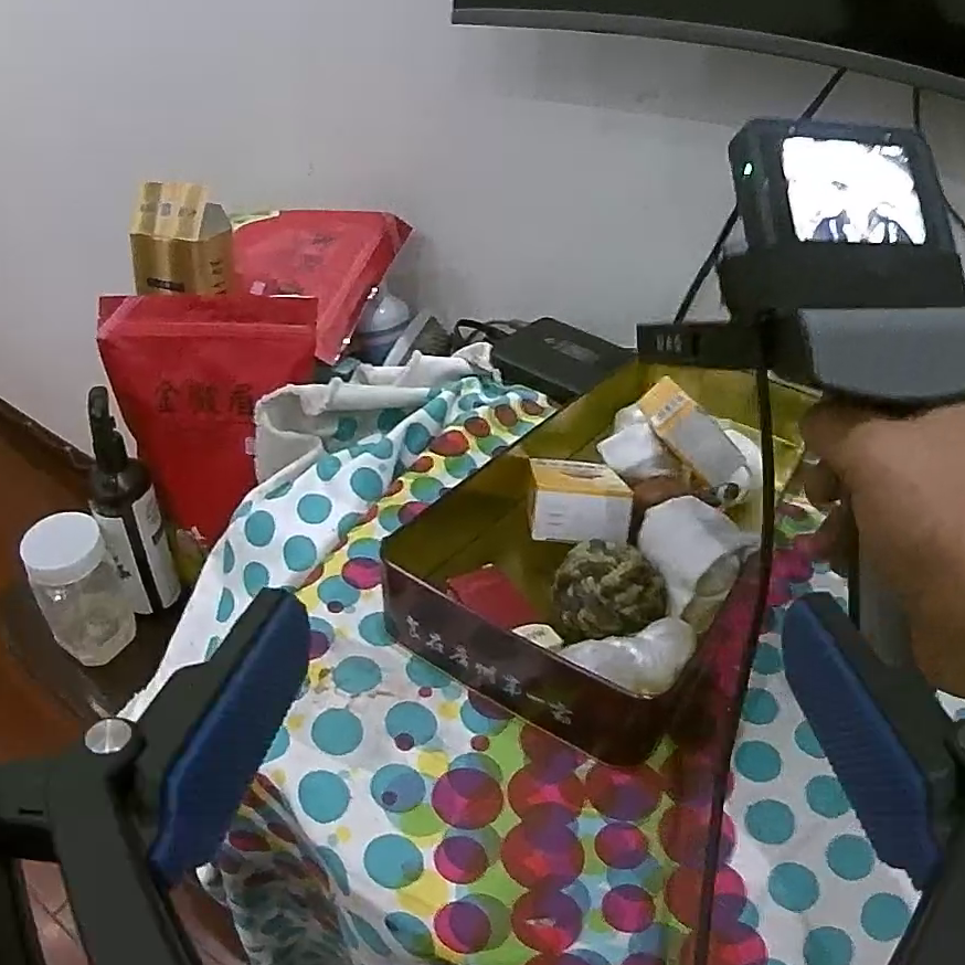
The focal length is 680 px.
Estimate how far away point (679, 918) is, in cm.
20.8
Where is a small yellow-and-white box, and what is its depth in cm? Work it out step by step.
Pixel: (576, 500)
Edges: (530, 500), (632, 500)
Size in pixels = 632 − 530 = 102 px
True size ≈ 5.2 cm
Distance from the camera = focal length × true size / size in pixels = 680 × 5.2 / 102 = 34.7 cm
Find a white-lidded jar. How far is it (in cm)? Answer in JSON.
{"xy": [73, 580], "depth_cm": 39.3}
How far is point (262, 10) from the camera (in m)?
0.630
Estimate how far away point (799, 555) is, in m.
0.419
